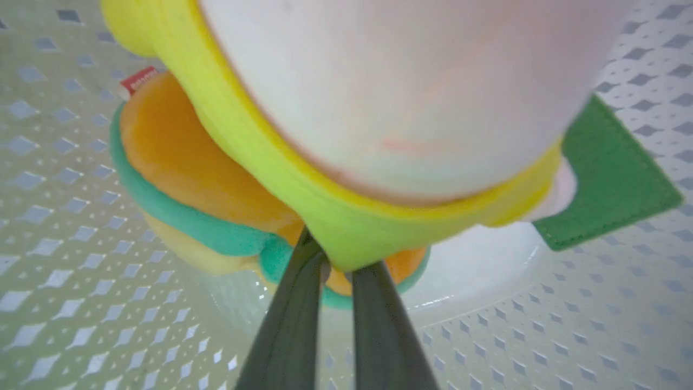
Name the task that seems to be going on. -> Picking up or placing soft items in a basket.
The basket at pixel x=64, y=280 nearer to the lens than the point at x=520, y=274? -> Yep
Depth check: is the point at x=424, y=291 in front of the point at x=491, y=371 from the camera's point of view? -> Nope
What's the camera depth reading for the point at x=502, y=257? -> 18.1 cm
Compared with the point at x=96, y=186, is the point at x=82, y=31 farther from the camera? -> Nope
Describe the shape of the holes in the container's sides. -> The holes are diamond-shaped.
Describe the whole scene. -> A gripper reaches into a white perforated basket, with a blurry white and yellow item very close to the camera. Below it are soft-looking orange items with teal edging, and a flat green piece sits off to the right.
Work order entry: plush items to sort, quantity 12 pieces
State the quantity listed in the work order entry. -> The listed quantity is 12 pieces.
